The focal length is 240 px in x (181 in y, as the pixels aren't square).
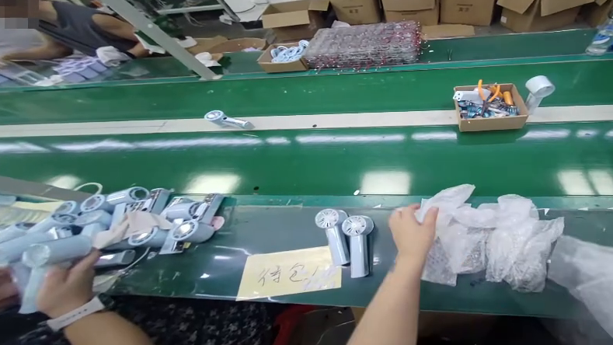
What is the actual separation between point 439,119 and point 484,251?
479 millimetres

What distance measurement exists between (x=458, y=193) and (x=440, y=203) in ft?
0.178

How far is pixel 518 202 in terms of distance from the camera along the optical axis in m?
0.427

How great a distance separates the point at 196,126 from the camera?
116.6 cm

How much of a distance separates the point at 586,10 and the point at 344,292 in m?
3.219

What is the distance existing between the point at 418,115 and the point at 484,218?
45.9cm

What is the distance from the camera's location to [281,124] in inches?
37.59

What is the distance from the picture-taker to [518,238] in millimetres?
408

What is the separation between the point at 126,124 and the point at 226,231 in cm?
84.2

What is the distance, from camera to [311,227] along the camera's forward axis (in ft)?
2.387

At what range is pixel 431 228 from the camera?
40.2 cm

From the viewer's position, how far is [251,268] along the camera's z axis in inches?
27.69

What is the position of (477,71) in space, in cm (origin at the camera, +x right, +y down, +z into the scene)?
(65.6, -54.7, 78.0)

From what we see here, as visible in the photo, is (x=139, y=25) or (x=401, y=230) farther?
(x=139, y=25)

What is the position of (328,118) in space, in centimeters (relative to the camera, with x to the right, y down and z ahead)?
(7.3, -26.0, 93.3)

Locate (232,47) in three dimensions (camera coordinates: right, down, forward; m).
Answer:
(-0.546, -1.286, 2.141)

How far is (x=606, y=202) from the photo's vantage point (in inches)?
14.57

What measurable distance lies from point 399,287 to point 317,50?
110.3 centimetres

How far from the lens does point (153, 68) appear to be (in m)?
1.799
